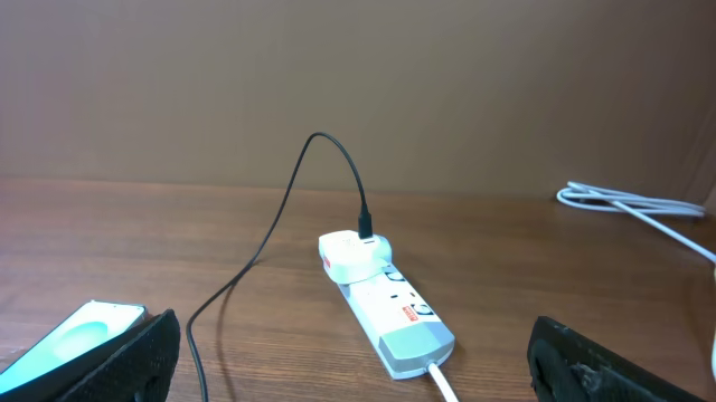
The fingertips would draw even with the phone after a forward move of 18.8 cm.
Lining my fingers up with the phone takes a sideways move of 24.0 cm left.
